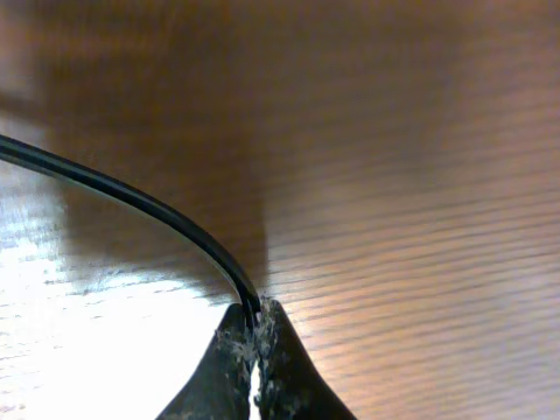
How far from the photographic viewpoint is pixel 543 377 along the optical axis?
0.520 feet

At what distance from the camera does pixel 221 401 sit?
0.185 ft

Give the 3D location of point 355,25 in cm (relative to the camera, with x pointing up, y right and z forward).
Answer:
(4.2, 1.7, 8.6)

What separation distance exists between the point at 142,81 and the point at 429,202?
83mm

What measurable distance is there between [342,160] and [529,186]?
0.203 ft

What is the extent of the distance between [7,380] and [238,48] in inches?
4.09

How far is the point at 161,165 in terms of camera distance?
0.281 ft

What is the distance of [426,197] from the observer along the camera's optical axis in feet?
0.361

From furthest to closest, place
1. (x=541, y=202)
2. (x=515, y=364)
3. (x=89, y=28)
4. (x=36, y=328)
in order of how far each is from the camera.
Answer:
(x=515, y=364) → (x=541, y=202) → (x=36, y=328) → (x=89, y=28)

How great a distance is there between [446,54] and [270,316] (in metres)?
0.076

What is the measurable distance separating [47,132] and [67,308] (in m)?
0.045

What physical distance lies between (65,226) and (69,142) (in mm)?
20

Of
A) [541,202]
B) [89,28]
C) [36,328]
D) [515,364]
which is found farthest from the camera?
[515,364]

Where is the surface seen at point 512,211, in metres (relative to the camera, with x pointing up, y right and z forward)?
(-0.001, 0.070, 0.121)

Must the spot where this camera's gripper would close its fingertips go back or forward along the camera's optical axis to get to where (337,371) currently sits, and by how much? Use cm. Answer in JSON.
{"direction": "forward", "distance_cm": 3.2}

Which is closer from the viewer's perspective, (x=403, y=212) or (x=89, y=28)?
(x=89, y=28)

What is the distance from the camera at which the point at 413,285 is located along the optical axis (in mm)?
121

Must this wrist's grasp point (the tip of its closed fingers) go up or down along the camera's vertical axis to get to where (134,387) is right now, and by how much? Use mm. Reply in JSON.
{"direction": "down", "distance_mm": 18}

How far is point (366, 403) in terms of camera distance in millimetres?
137

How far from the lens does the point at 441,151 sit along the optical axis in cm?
10.6

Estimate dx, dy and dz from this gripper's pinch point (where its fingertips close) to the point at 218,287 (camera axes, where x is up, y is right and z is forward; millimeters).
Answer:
(13, -8, 8)

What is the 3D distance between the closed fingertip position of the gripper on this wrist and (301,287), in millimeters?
24

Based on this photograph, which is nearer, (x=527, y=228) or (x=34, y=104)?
(x=34, y=104)

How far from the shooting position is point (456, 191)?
0.368 feet

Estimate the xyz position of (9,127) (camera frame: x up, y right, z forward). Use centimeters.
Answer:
(1.7, -5.6, 7.4)

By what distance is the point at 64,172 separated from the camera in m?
0.077

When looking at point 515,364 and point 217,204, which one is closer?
point 217,204
